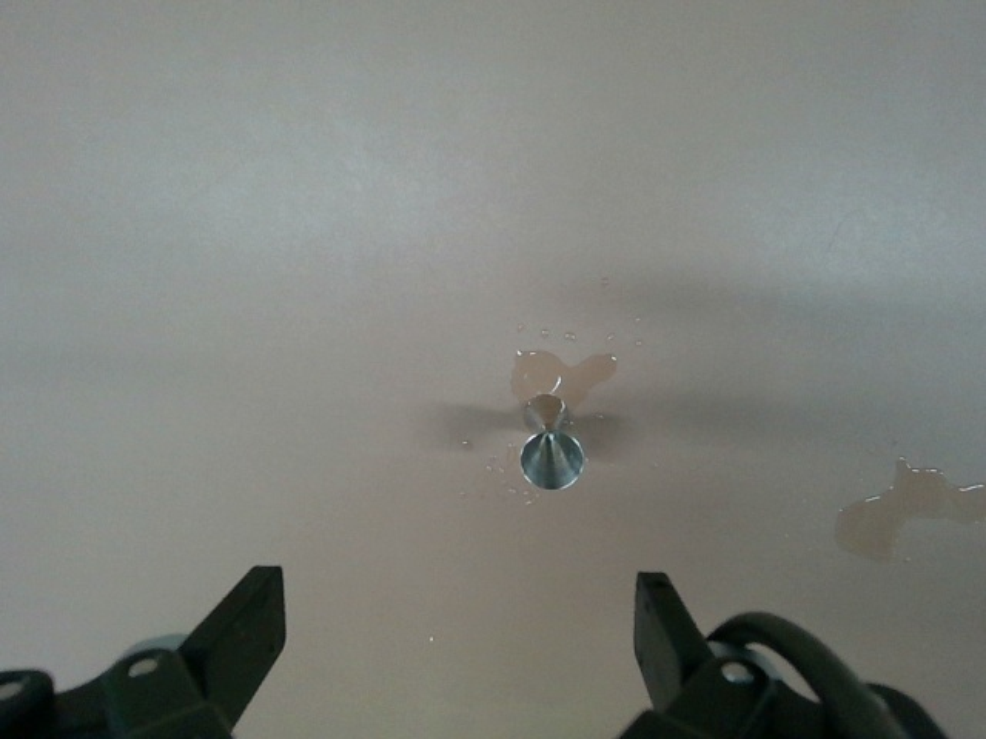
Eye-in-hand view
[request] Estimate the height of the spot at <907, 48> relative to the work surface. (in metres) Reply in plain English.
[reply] Measured up from the work surface, the spot at <907, 48> is at 0.000 metres.
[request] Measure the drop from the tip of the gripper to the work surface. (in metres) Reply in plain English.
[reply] The tool tip's height over the work surface is 0.395 metres.
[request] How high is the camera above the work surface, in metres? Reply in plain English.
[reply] The lens's height over the work surface is 0.541 metres.
